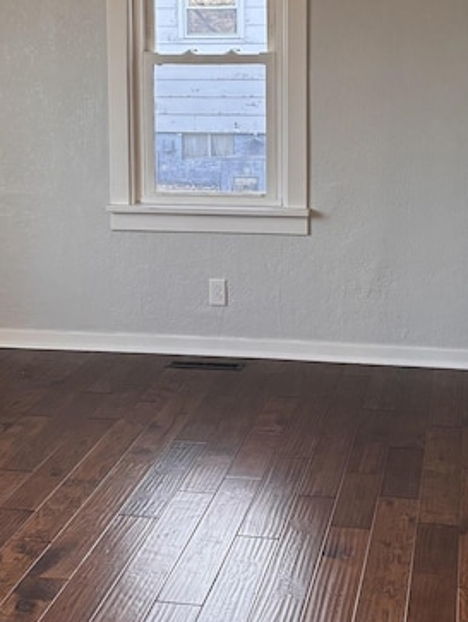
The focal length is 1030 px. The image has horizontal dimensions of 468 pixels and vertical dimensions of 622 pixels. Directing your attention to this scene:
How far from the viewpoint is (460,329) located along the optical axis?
4.59 meters

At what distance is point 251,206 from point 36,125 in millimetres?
1083

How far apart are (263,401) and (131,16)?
181 cm

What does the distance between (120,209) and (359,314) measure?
1189 mm

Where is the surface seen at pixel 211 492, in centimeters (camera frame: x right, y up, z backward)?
(-7, -57, -340)

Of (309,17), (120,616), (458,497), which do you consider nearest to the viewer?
(120,616)

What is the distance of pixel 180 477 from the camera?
139 inches

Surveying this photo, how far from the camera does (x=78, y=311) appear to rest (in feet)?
16.3

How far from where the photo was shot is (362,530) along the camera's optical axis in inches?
124

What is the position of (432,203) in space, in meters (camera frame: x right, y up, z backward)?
(0.87, 0.47, -4.47)

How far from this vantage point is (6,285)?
5005 millimetres

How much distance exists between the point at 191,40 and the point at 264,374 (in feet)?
5.00

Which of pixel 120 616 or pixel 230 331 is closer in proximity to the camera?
pixel 120 616

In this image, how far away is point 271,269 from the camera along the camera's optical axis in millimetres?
4708

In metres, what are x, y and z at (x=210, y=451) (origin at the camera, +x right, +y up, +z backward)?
(-0.08, -0.48, -3.73)

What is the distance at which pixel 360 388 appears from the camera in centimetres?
439

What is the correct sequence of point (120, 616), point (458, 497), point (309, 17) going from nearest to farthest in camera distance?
point (120, 616) < point (458, 497) < point (309, 17)

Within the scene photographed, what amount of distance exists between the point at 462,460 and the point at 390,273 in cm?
117

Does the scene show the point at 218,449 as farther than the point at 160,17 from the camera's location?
No

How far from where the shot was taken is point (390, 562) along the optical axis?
2.96m

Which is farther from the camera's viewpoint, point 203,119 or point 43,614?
point 203,119

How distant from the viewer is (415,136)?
4.42m

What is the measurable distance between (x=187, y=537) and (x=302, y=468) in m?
0.61
